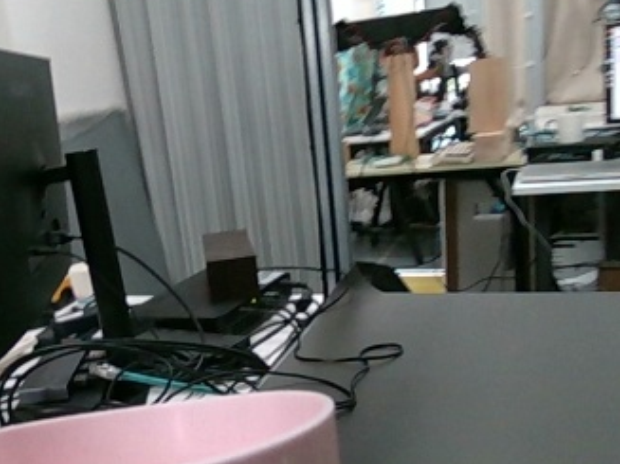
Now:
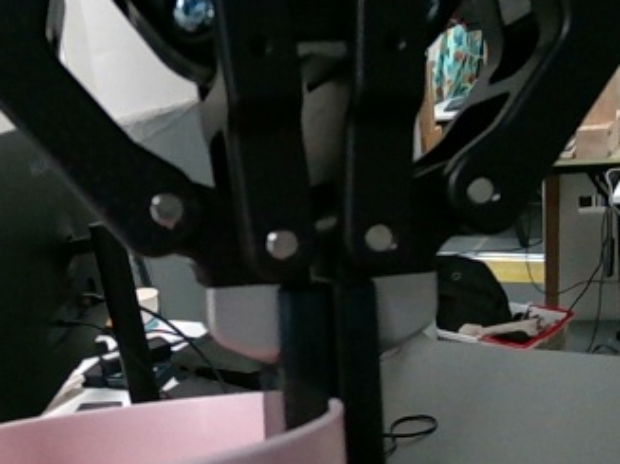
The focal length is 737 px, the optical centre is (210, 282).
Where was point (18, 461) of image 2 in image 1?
moved
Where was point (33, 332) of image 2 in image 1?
[15, 249]
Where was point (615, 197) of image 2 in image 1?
[514, 191]
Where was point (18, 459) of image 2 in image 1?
moved
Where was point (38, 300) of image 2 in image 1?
[19, 219]
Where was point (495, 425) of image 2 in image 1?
[457, 345]
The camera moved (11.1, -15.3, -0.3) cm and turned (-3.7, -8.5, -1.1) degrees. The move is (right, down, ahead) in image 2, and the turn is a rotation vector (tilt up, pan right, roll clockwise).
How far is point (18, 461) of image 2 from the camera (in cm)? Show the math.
Same point in image 1: it moved, so can't triangulate
Depth ≈ 14.9 cm
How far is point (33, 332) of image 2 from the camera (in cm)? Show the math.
Same point in image 1: (15, 249)
Lens distortion: small
With the camera's turn undone = (15, 249) rotated by (3.7, 8.5, 1.1) degrees = (129, 200)
Disparity in y = 200 − 332 = -132 px
Pixels from centre = 200 − 282 = -82 px
Depth = (focal length × move down − pixels from centre × move ahead) ÷ disparity = (737 × (-15.3) − (-82) × (-0.3)) ÷ (-132) = (-11276.1 − 24.6) ÷ (-132) = -11300.7 ÷ (-132) = 85.6 cm
